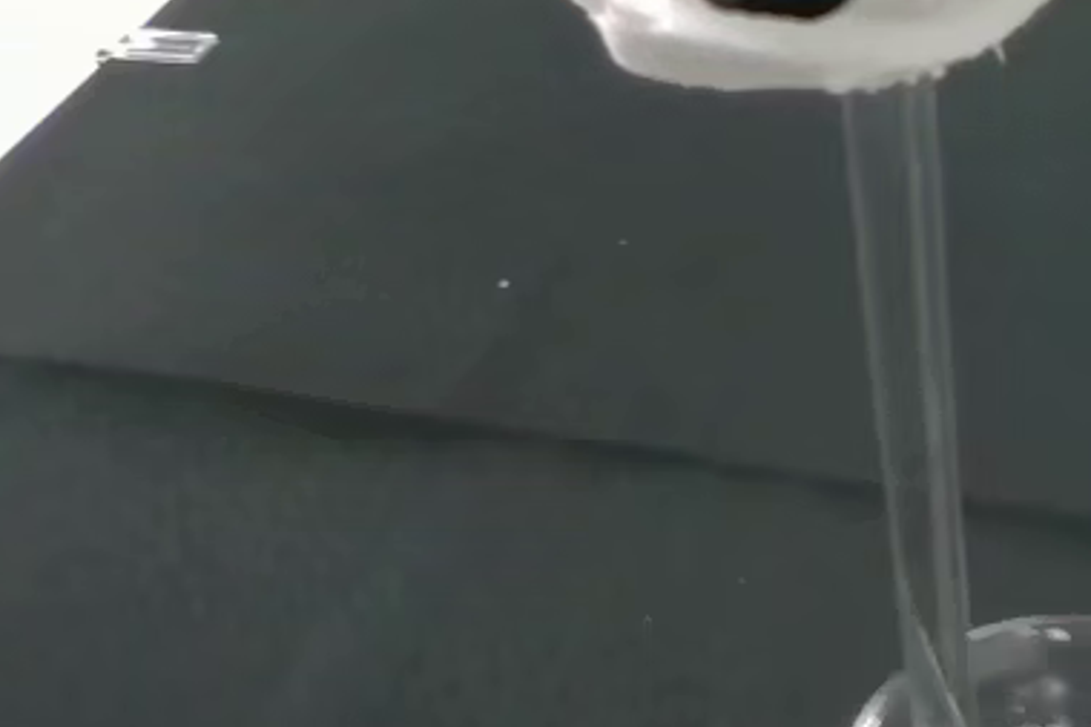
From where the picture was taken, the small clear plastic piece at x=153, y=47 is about 68.5 cm away.
